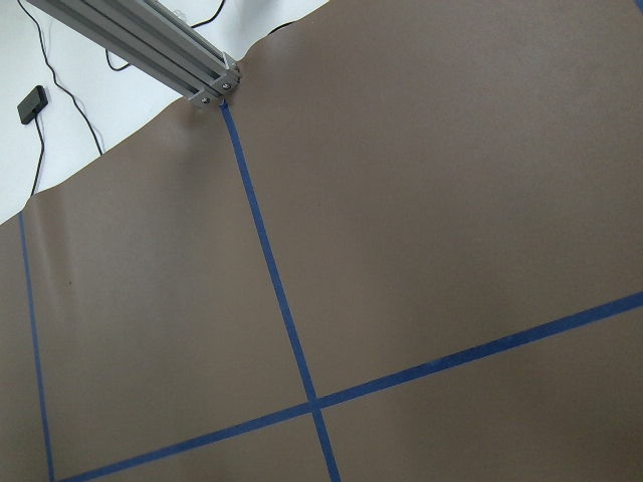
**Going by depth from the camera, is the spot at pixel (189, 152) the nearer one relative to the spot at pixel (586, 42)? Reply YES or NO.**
NO

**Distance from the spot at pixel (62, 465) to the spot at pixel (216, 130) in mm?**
470 millimetres

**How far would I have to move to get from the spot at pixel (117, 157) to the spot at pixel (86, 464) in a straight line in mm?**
396 millimetres

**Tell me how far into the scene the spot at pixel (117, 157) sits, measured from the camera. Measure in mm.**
631 millimetres

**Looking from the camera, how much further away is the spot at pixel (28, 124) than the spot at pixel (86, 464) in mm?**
350 millimetres

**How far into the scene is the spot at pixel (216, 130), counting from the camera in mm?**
559 millimetres

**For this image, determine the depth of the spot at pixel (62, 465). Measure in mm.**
591 millimetres

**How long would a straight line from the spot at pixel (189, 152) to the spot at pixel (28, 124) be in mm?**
562 millimetres

